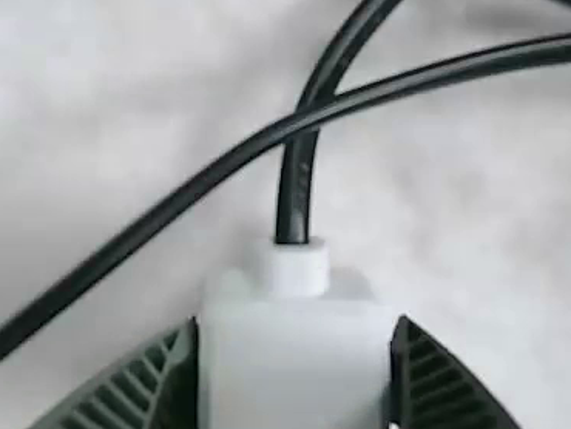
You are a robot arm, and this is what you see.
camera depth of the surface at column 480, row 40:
0.118 m
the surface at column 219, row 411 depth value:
0.108 m
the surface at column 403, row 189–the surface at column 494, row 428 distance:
0.047 m
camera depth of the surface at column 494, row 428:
0.098 m
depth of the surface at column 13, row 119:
0.117 m
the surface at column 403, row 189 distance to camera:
0.130 m
